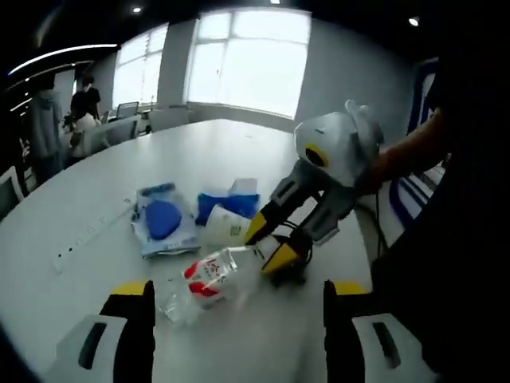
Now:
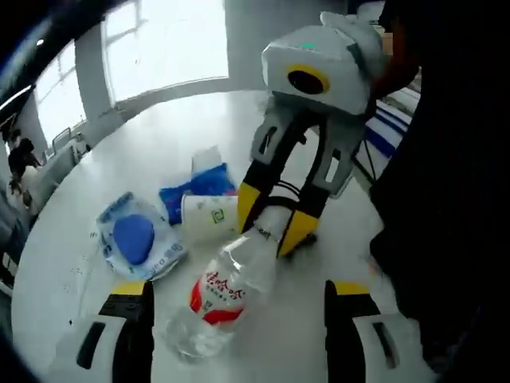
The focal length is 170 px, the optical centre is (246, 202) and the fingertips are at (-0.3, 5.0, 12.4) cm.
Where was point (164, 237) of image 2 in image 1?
[186, 229]
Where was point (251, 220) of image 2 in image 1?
[254, 240]
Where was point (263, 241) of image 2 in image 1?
[254, 255]
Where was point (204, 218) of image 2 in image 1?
[224, 228]
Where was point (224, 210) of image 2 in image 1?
[242, 228]
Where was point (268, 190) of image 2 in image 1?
[274, 224]
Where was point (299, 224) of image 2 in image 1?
[282, 254]
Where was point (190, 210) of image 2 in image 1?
[216, 218]
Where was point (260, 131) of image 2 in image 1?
[283, 181]
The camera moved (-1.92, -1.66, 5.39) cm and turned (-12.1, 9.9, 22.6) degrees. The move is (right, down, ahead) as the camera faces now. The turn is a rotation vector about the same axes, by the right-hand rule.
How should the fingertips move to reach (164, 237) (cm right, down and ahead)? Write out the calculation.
Same point in image 1: (186, 229)
Lens distortion: small
Corrected for the turn = (186, 229) rotated by (12.1, -9.9, -22.6) degrees = (162, 222)
Shift in y = 222 − 237 = -15 px
Pixels from centre = 222 − 202 = 20 px
Depth = (focal length × move down − pixels from centre × move ahead) ÷ shift = (170 × (-1.66) − 20 × 5.39) ÷ (-15) = (-282.2 − 107.8) ÷ (-15) = -390 ÷ (-15) = 26.0 cm
Right of the camera ≈ -13.9 cm
Down from the camera ≈ 5.9 cm
From the fingertips = (right, down, depth) − fingertips = (-13.9, 5.9, 26.0) − (-0.3, 5.0, 12.4) = (-13.6, 0.9, 13.6) cm
Between the fingers? no
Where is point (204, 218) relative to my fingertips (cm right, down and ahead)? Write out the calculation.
Same point in image 1: (224, 228)
Lens distortion: too large to triangulate
Depth ≈ 20.9 cm
Right of the camera = (x − centre x) × depth ÷ focal length = (204 − 246) × 20.9 ÷ 170 = -5.2 cm
Down from the camera = (y − centre y) × depth ÷ focal length = (218 − 202) × 20.9 ÷ 170 = 2.0 cm
From the fingertips = (right, down, depth) − fingertips = (-5.2, 2.0, 20.9) − (-0.3, 5.0, 12.4) = (-4.9, -3.0, 8.5) cm
Between the fingers? no
